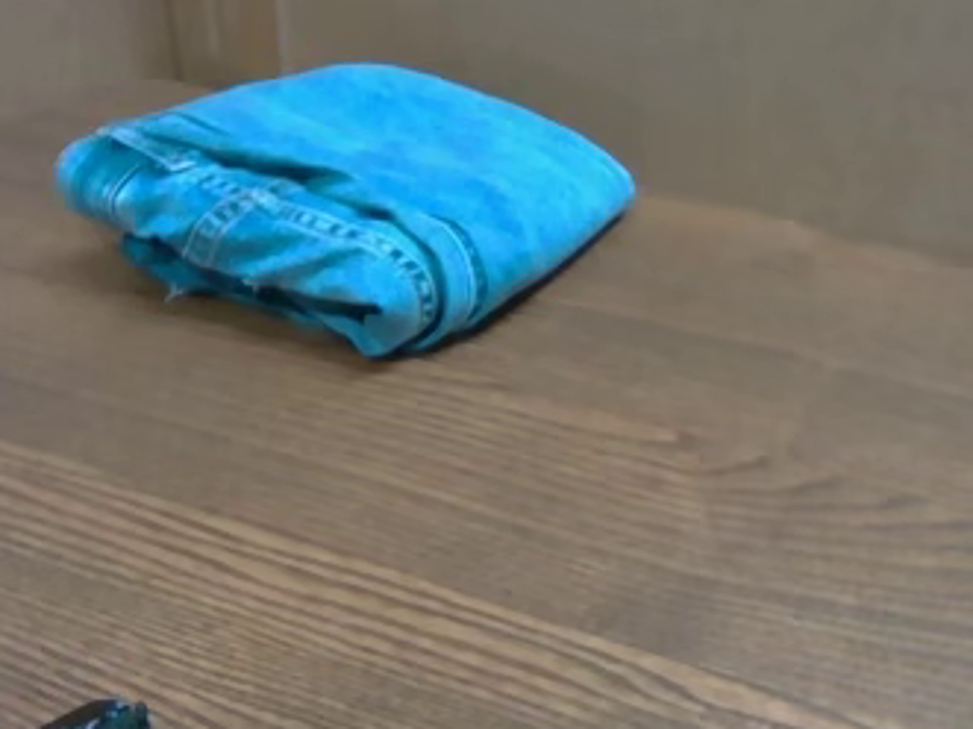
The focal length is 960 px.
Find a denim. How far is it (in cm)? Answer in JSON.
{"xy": [348, 195], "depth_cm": 42.8}
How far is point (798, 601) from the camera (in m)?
0.34
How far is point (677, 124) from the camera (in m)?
0.60
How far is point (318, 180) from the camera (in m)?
0.43
